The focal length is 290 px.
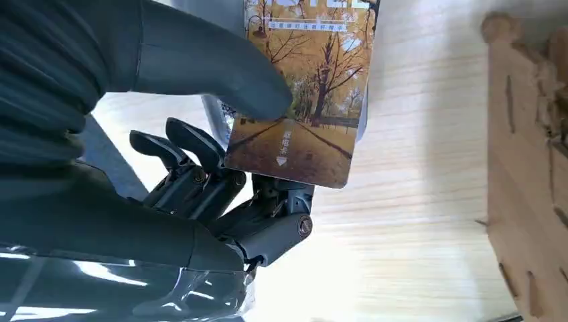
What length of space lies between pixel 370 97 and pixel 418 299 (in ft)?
0.76

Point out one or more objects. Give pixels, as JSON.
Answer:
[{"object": "card", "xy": [304, 100]}]

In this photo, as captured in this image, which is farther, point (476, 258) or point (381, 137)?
point (476, 258)

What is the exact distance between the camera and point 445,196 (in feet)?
0.68

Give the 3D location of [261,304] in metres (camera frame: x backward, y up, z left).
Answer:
(-0.369, -0.180, 0.029)

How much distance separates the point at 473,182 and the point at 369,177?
0.07 metres

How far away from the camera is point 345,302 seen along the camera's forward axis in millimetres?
317

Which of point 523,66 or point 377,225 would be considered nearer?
point 523,66

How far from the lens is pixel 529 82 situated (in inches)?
4.47

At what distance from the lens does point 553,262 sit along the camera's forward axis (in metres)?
0.12

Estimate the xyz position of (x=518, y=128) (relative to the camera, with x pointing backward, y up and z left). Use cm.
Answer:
(-13.0, 1.6, -10.6)

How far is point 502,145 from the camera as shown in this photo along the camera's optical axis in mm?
153

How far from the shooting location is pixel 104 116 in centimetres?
22.2

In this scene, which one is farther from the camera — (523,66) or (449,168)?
(449,168)

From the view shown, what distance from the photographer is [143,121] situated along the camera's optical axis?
21.9cm

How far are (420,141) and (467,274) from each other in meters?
0.16

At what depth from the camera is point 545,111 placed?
108mm

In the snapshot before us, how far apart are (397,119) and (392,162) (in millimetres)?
33
